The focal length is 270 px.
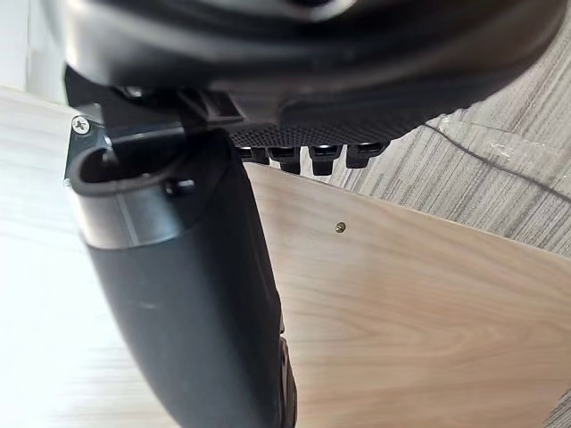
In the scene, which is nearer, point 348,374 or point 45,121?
point 45,121

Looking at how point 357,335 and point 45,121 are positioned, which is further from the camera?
point 357,335

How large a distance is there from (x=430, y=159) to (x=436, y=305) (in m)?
0.791

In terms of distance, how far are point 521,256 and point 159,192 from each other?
0.353 metres

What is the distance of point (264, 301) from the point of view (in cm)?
5.8

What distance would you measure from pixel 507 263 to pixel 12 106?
1.271 feet

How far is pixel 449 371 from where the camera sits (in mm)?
293

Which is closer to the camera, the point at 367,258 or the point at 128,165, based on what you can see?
the point at 128,165

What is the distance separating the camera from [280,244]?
0.185 metres

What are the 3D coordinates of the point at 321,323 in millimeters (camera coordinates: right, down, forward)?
(24, 85, 218)

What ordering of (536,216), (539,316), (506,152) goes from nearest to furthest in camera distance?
1. (539,316)
2. (536,216)
3. (506,152)

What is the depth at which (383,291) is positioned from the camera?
9.02 inches

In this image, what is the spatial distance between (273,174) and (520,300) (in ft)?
1.052

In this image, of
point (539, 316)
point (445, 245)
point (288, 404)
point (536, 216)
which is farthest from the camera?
point (536, 216)

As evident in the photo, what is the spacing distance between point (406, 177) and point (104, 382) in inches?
40.21

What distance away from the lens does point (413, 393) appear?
283 millimetres

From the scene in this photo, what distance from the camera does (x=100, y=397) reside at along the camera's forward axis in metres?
0.155

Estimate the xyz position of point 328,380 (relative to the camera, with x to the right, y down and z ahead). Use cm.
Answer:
(3.3, 14.4, 23.9)

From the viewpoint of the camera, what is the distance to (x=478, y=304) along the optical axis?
27.6cm

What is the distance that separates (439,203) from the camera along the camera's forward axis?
2.781 ft

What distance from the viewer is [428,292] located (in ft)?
0.811

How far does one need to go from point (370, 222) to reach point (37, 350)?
0.215m

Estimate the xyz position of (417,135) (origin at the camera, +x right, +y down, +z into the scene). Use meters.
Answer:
(0.465, -0.308, 0.985)
